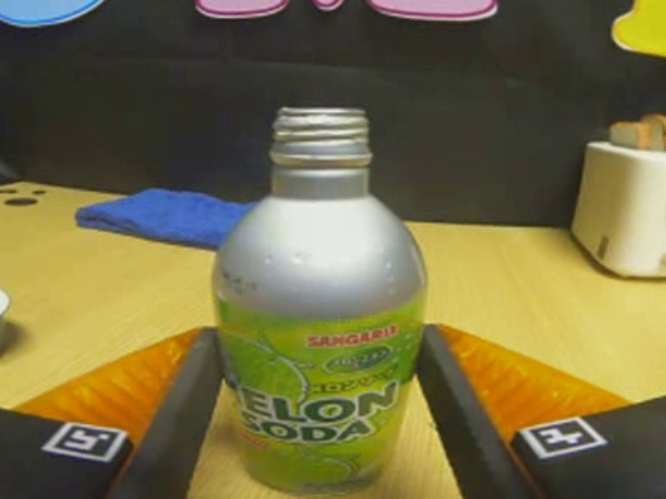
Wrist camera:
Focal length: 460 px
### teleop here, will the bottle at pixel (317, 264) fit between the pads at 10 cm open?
yes

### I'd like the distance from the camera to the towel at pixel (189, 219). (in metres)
about 0.550 m

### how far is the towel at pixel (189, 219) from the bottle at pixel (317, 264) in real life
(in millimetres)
about 466 mm

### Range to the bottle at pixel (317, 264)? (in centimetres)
about 11.2 cm

